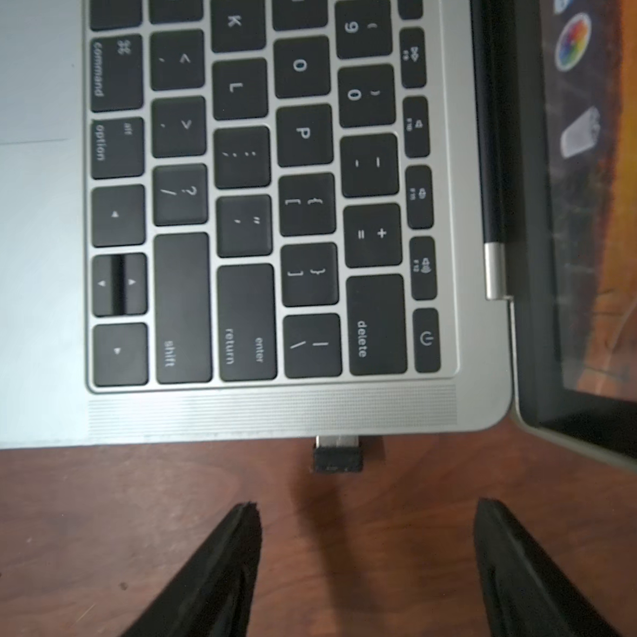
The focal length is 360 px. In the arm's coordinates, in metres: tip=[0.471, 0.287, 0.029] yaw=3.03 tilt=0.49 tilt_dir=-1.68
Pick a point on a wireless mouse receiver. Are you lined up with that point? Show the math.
Wireless mouse receiver: at (339, 456)
Spot straight below the gripper: (374, 496)
Gap right in the image ≈ -0.011 m
Gap up in the image ≈ 0.013 m
Image right, in the arm's axes = (cos(yaw), sin(yaw)) = (cos(3.03), sin(3.03)) = (-0.994, 0.111)
Image up, in the arm's axes = (-sin(yaw), cos(yaw)) = (-0.111, -0.994)
Move = gap right · image right + gap up · image up = -0.011 · (-0.994, 0.111) + 0.013 · (-0.111, -0.994) = (0.009, -0.014) m
New position = tip + move = (0.471, 0.287) + (0.009, -0.014) = (0.480, 0.273) m
Length of the move = √(0.009² + (-0.014)²) = 0.017 m
Lined up (within 0.02 m)? 0.017 < 0.02, so yes
